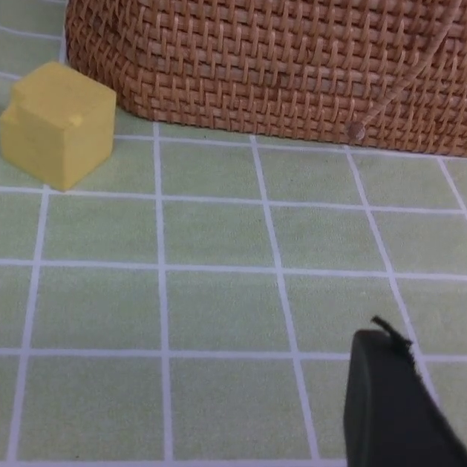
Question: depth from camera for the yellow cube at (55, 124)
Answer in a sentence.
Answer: The estimated depth of the yellow cube at (55, 124) from the camera is 26.2 centimeters.

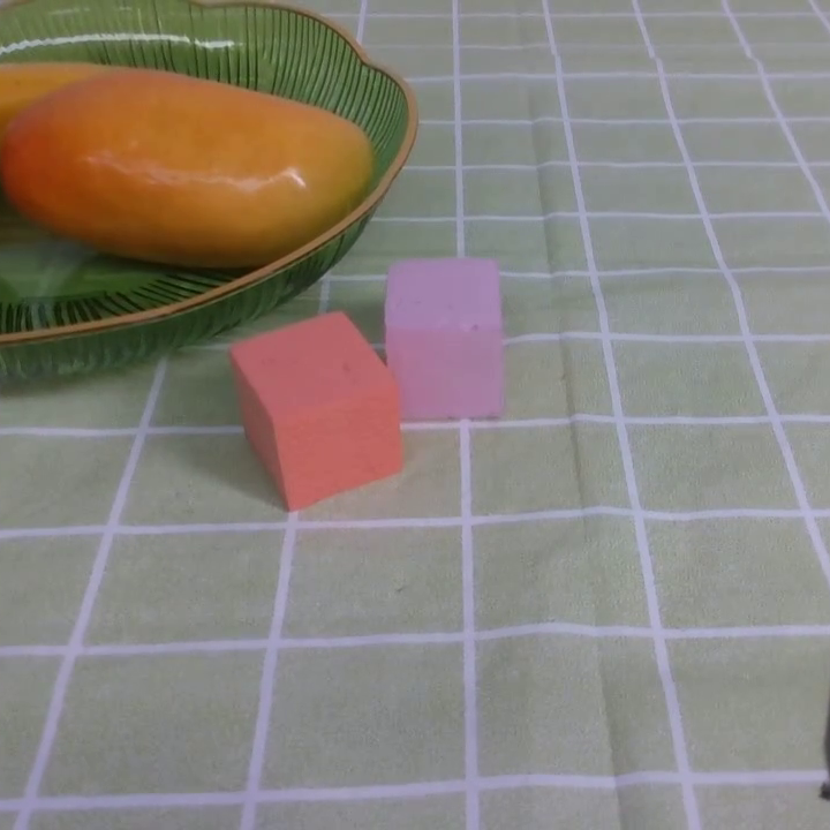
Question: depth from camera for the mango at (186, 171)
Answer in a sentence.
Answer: The estimated depth of the mango at (186, 171) from the camera is 33.4 centimeters.

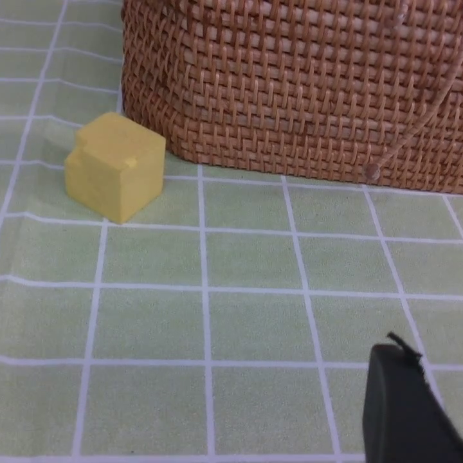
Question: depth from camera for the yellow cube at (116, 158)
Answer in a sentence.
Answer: The estimated depth of the yellow cube at (116, 158) from the camera is 26.6 centimeters.

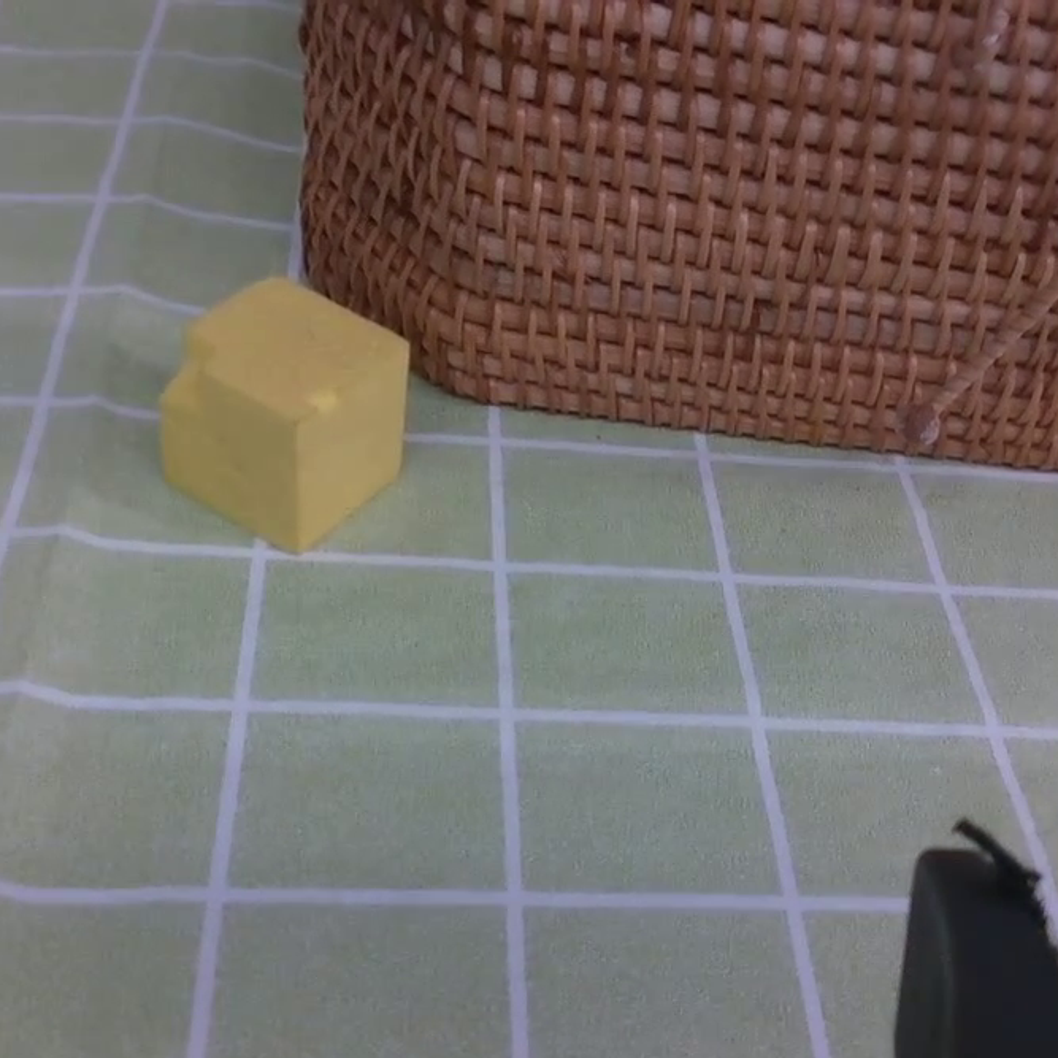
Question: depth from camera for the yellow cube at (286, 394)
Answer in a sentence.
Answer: The estimated depth of the yellow cube at (286, 394) from the camera is 26.5 centimeters.

